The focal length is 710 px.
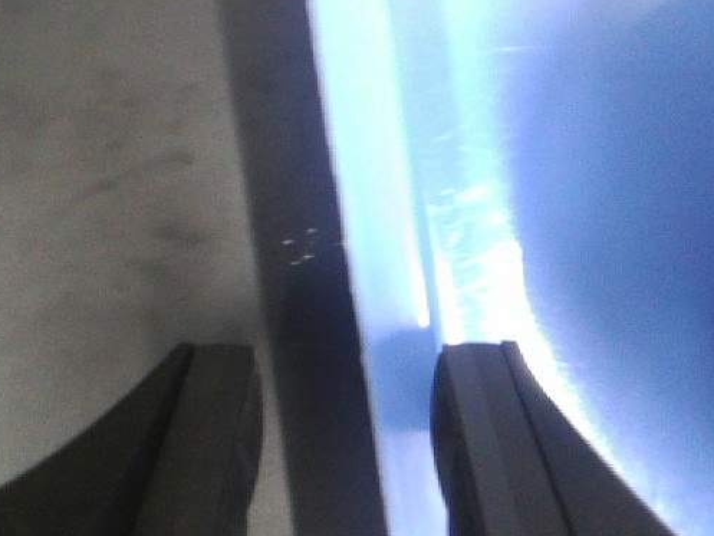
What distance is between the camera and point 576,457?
0.290ft

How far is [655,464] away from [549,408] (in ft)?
0.39

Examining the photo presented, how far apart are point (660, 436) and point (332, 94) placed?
13.0 centimetres

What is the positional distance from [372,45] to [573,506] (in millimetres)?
94

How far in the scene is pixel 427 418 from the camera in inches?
5.53

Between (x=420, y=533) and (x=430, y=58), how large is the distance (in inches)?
4.62

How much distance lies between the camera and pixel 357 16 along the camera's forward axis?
0.455ft

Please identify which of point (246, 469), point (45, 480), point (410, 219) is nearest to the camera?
point (45, 480)

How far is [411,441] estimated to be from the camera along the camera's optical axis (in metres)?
0.14

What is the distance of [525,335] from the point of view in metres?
0.19

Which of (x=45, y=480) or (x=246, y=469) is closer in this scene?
(x=45, y=480)

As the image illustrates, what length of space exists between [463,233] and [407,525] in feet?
0.25

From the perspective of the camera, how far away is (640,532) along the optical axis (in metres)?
0.08

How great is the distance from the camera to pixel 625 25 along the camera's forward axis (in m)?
0.18

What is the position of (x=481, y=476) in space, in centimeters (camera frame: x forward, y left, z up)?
(8.6, -1.5, -2.4)

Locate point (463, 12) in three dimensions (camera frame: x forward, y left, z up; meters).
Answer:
(0.185, -0.028, 0.068)

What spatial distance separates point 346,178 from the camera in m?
0.14

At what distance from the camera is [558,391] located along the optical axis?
20.1cm

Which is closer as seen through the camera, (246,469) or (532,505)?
(532,505)

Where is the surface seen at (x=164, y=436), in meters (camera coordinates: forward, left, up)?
(0.092, 0.024, -0.021)

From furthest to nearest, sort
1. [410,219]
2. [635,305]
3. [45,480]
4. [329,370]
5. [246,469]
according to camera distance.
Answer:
[329,370] > [635,305] > [410,219] > [246,469] > [45,480]

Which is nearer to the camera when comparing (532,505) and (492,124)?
(532,505)

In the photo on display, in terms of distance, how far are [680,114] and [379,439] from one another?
0.12 meters
